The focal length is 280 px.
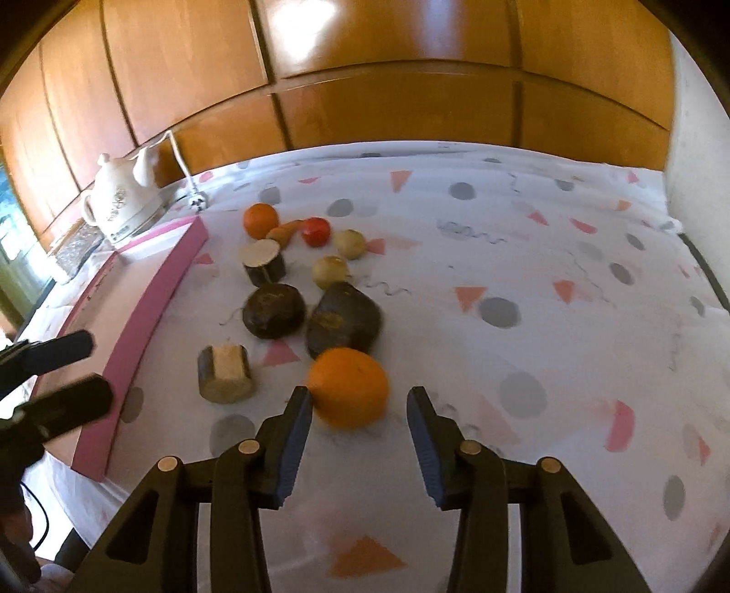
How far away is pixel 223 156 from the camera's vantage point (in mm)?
435

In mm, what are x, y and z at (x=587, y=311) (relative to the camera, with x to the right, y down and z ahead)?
(175, -5, 162)

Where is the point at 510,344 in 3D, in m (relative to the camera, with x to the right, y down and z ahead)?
(0.096, 0.016, 0.158)

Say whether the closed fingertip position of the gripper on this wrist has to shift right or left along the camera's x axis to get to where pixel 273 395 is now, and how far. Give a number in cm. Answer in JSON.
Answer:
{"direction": "left", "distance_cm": 5.1}

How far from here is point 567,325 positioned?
158 mm

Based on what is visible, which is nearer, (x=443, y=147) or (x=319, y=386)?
(x=319, y=386)

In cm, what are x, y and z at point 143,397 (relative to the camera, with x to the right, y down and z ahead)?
(-16.1, 5.9, 15.9)

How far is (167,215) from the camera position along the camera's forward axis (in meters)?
0.413

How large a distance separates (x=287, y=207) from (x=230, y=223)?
75 millimetres

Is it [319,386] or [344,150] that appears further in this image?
[344,150]

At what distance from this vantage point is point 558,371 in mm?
138

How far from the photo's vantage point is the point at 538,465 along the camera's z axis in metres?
0.061

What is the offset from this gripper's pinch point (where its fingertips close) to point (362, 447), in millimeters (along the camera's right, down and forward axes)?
(1, 28, 1)

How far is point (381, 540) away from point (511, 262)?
0.712ft

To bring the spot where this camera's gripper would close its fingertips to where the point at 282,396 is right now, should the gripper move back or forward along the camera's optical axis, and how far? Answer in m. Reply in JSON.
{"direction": "forward", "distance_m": 0.026}

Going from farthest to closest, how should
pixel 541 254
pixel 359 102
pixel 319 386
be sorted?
pixel 359 102, pixel 541 254, pixel 319 386

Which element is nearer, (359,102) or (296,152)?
(359,102)

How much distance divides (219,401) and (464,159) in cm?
41.9

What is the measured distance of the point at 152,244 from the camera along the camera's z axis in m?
0.302

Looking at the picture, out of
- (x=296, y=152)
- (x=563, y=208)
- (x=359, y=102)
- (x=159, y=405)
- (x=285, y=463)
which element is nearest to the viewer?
(x=285, y=463)

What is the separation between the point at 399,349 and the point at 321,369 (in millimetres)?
58

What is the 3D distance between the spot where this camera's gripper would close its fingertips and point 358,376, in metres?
0.011

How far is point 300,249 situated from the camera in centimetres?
25.5

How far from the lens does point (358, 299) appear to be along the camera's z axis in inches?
6.34

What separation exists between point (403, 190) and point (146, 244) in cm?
35.0

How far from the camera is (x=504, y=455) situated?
0.377 feet

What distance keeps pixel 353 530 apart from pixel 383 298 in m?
0.149
